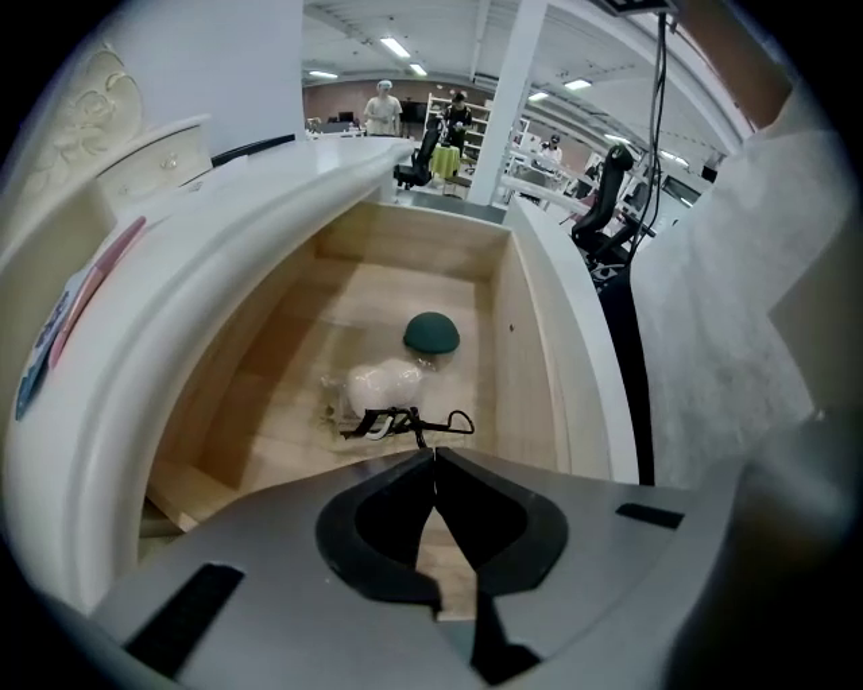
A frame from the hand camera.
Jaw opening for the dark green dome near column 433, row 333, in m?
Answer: 0.057 meters
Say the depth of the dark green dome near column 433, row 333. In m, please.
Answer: 0.207 meters
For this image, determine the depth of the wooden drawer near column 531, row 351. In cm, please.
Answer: 14.2 centimeters
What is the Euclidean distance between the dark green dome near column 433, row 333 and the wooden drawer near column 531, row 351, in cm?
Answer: 9.9 centimeters
